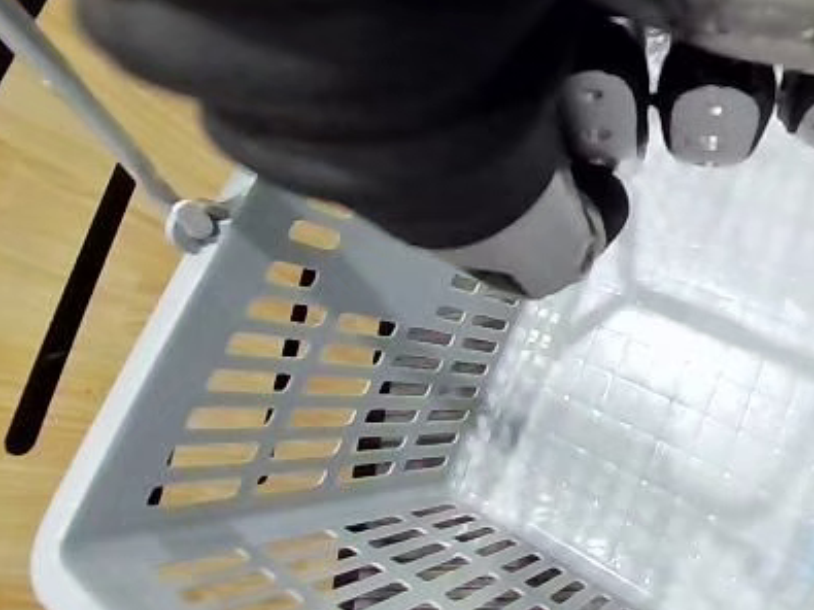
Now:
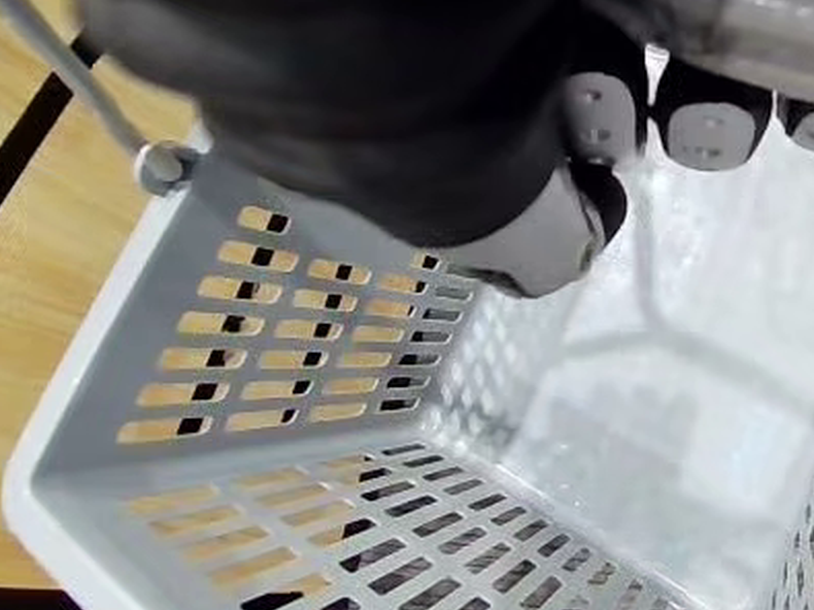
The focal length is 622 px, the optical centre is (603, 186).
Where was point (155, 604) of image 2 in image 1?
out of view
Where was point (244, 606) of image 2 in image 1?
out of view
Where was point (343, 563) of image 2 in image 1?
out of view
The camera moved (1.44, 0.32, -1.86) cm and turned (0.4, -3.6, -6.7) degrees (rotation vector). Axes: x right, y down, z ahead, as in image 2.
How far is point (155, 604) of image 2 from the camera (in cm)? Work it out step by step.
Same point in image 1: out of view, so can't triangulate
Depth by eye ≈ 17.9 cm
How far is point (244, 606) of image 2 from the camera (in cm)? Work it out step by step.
Same point in image 1: out of view, so can't triangulate
Depth by eye ≈ 19.5 cm
